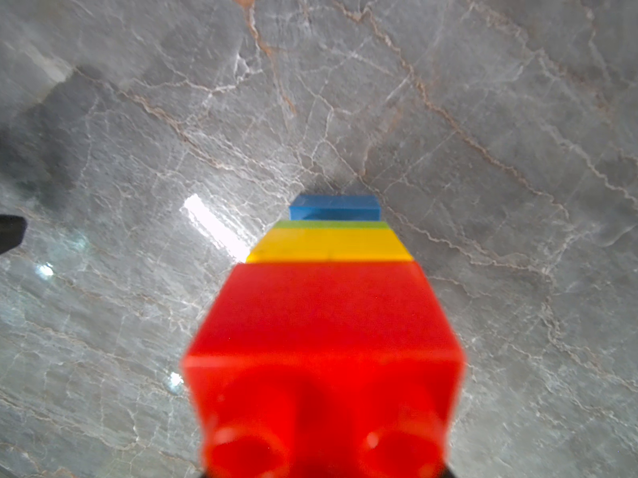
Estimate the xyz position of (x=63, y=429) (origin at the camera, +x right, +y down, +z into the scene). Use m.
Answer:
(-0.147, 0.102, 0.164)

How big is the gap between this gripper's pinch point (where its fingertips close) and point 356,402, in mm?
57

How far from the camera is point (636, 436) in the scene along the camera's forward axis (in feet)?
0.435

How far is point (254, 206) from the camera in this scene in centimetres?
11.0

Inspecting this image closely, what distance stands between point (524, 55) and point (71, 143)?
0.168 meters

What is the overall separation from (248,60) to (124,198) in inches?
2.87

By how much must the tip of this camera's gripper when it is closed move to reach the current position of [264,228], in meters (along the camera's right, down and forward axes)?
(-0.027, -0.052, 0.016)

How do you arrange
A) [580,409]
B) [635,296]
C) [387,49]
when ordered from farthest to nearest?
[580,409] > [635,296] > [387,49]

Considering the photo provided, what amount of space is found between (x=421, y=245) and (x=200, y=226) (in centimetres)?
9.2

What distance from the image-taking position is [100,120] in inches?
4.10

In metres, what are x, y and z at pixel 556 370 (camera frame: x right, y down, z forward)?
(0.111, 0.057, 0.124)

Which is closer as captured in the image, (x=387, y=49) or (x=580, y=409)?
(x=387, y=49)

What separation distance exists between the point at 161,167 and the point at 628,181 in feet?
0.583

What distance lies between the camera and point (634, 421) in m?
0.130

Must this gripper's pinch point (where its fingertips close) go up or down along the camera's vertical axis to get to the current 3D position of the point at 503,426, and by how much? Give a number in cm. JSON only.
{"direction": "down", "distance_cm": 4.1}

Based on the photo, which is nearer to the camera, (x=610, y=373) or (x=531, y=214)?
(x=531, y=214)

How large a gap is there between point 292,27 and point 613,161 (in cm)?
12.3

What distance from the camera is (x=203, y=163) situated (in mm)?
106

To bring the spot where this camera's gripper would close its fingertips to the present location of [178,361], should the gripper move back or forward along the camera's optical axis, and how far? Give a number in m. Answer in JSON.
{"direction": "forward", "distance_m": 0.043}

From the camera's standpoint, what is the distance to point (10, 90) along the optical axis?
0.103m

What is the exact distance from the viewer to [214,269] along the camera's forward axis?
121 millimetres

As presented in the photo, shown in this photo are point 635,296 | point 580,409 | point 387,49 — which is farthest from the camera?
point 580,409

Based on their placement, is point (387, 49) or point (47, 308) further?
point (47, 308)

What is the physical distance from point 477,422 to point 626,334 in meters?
0.076

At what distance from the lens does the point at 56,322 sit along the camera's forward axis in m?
0.138

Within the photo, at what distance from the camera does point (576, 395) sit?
0.418 ft

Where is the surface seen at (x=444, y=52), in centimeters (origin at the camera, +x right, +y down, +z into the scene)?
(4.2, -5.8, 8.7)
